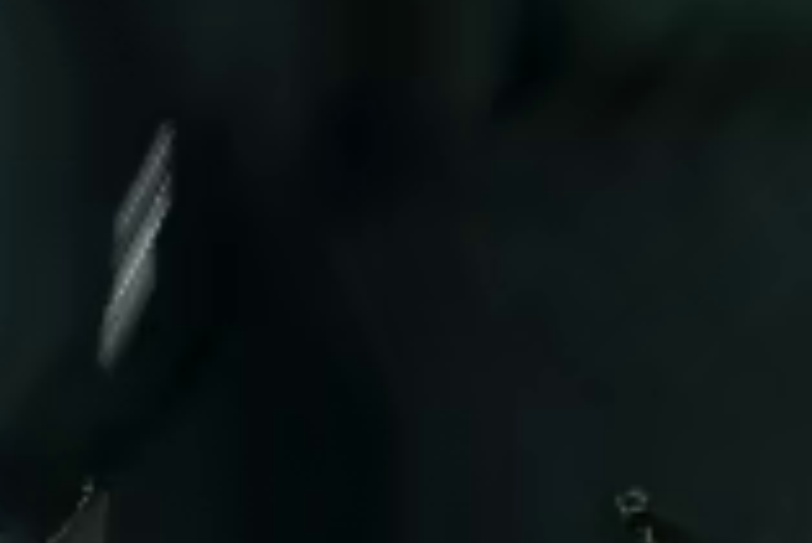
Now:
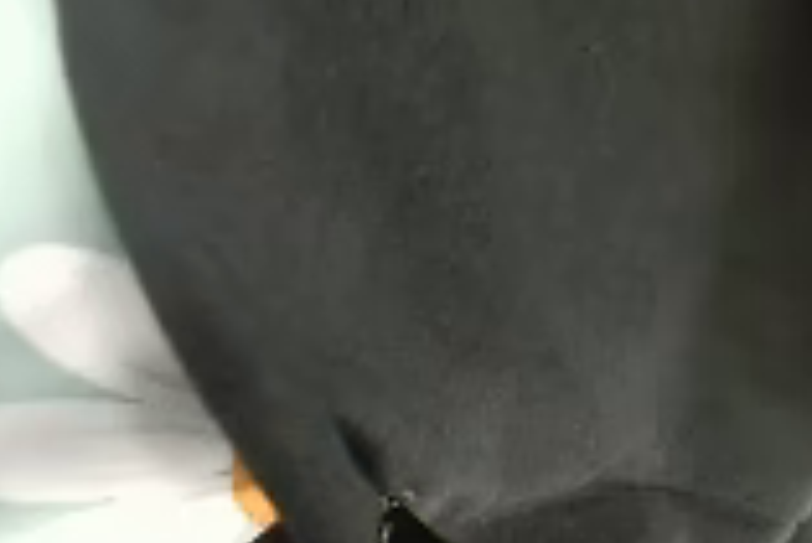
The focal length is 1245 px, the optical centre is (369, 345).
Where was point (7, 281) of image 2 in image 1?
out of view
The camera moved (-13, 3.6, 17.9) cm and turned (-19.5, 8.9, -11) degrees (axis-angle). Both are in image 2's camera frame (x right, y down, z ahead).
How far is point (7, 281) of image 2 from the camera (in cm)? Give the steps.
Same point in image 1: out of view, so can't triangulate
Depth ≈ 12.8 cm
